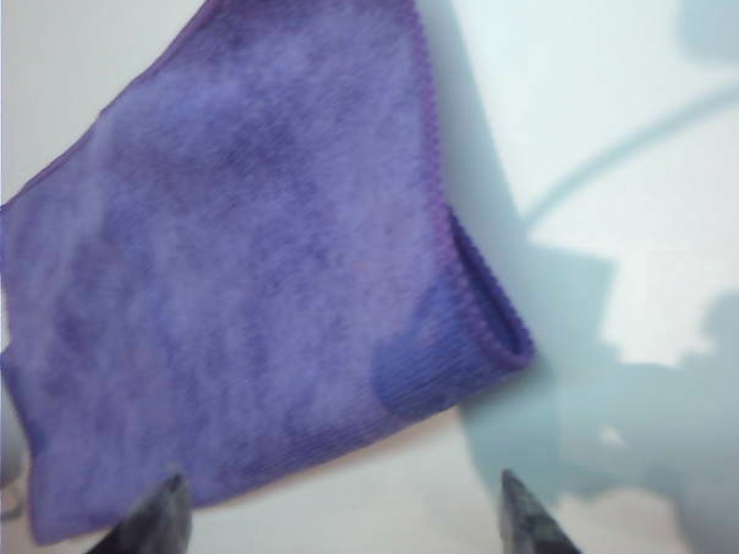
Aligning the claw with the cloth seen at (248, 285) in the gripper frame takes 4.4 cm to the left and 2.5 cm down.
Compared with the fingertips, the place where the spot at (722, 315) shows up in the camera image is higher.
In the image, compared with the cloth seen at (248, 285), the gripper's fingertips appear lower.
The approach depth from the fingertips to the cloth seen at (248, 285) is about 9.4 cm.
